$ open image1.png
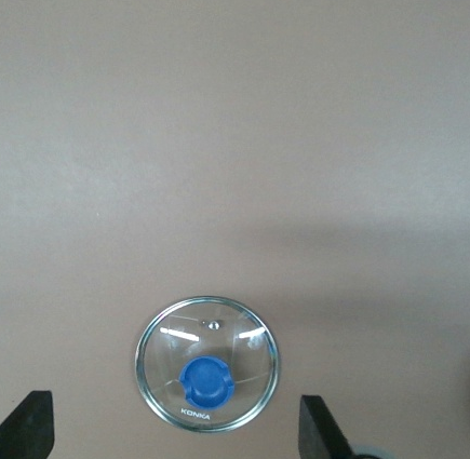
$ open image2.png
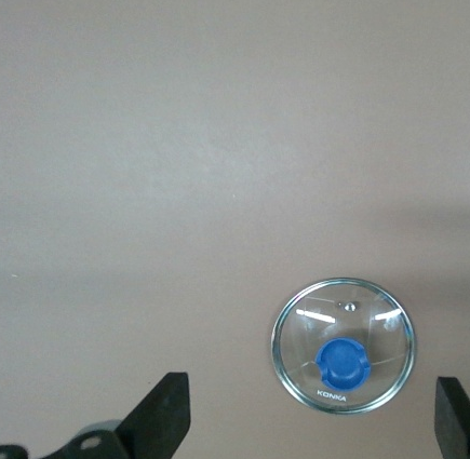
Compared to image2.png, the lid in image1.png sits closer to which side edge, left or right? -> Left.
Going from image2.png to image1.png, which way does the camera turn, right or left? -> Right.
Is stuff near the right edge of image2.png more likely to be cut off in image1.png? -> No.
